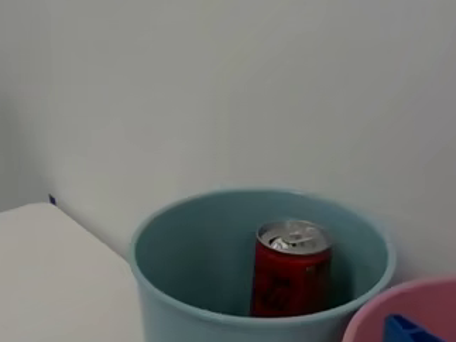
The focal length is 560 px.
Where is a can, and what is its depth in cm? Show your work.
Location: (290, 267)
Edge pixels: (254, 266), (328, 271)
Size in the image = √((328 − 254)² + (271 − 266)²) = 74 px
True size ≈ 4.9 cm
Depth = focal length × true size ÷ size in the image = 560 × 4.9 ÷ 74 = 37.1 cm
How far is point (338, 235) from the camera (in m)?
0.395
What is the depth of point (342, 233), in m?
0.391
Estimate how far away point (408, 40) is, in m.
0.348
